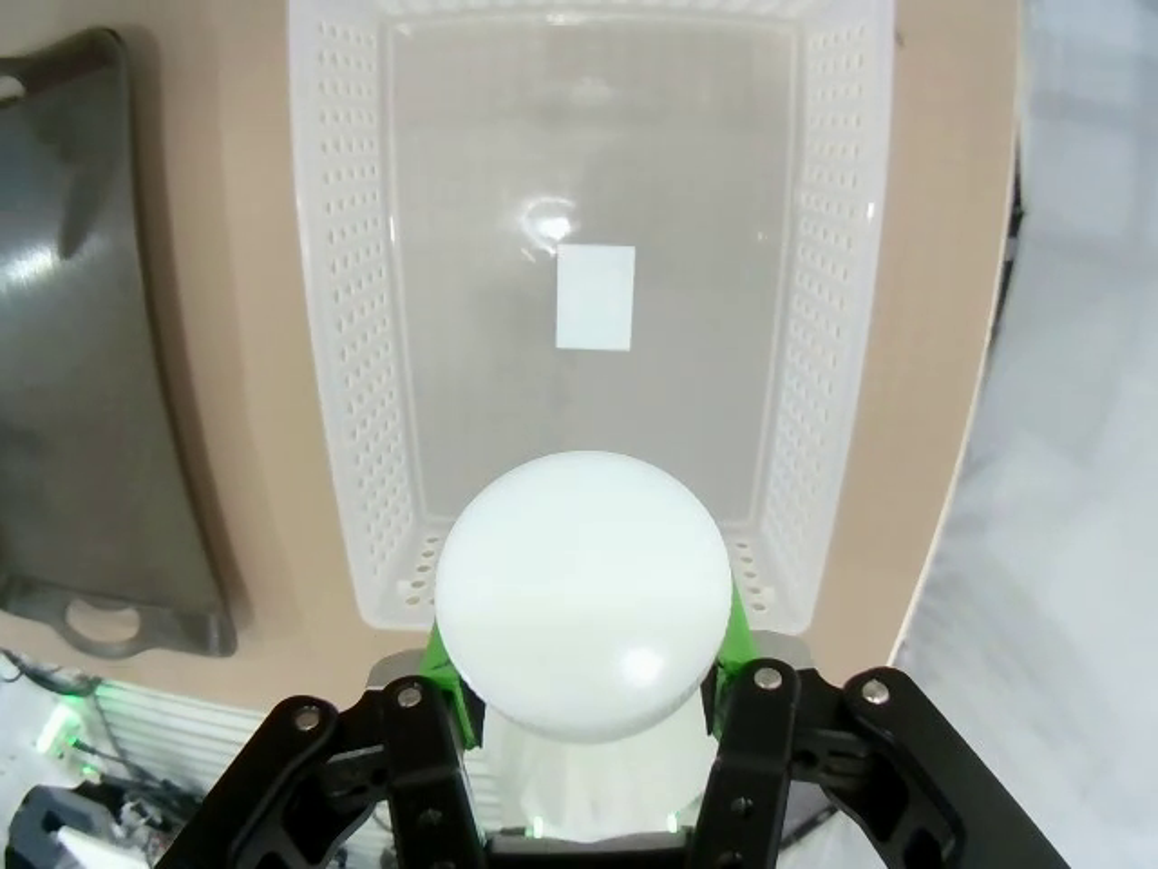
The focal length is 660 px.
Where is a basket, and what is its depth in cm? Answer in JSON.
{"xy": [355, 362], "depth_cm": 26.1}
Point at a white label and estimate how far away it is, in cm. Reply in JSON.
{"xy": [597, 297], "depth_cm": 30.0}
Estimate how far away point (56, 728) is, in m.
0.635
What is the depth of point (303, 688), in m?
0.427
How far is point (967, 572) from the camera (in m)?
1.125
